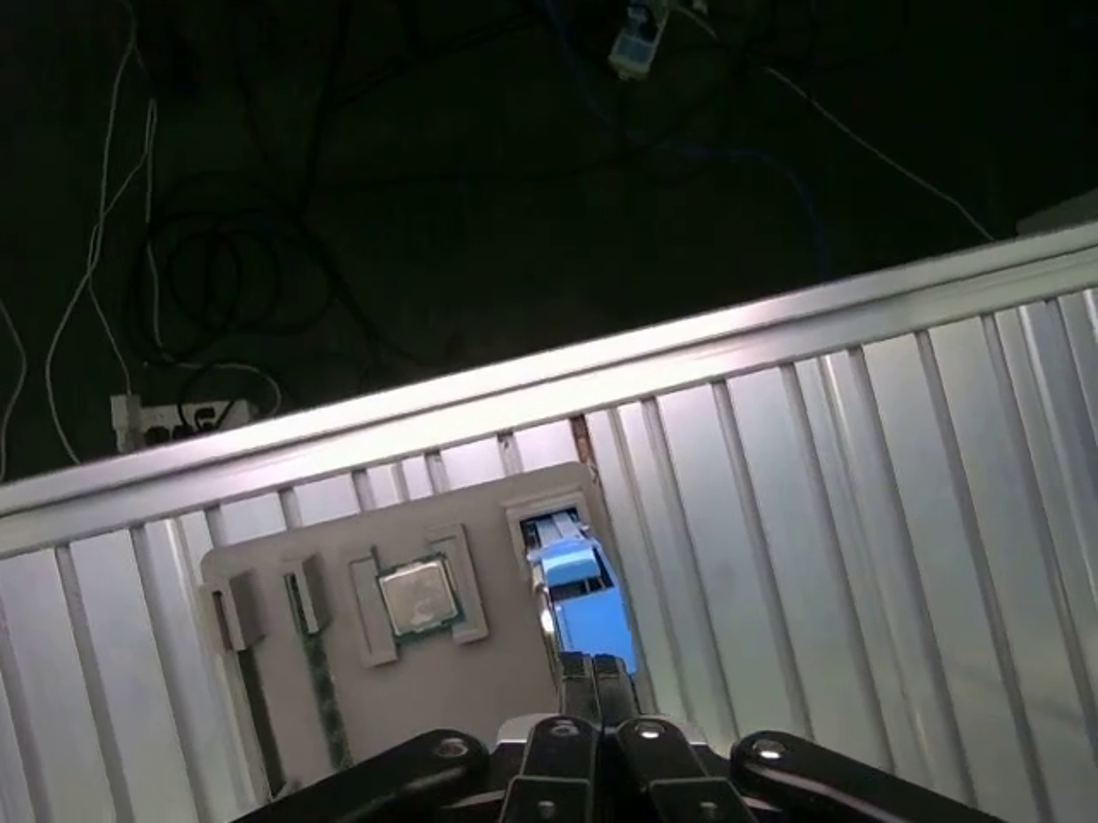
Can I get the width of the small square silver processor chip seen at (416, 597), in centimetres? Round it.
3 cm
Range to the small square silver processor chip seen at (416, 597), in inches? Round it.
13 in
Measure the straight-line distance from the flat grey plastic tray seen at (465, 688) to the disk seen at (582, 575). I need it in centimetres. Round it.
18 cm
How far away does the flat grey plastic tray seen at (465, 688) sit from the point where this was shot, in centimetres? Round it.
35 cm
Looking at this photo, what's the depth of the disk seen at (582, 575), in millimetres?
202 mm
